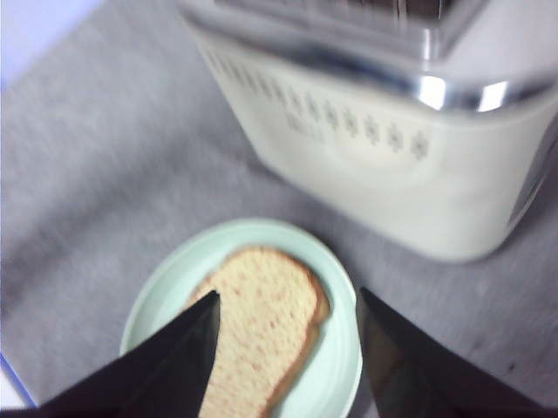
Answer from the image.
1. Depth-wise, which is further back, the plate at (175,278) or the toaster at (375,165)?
The plate.
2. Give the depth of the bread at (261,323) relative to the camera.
Roughly 306 mm.
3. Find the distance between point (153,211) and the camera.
Roughly 427 mm.
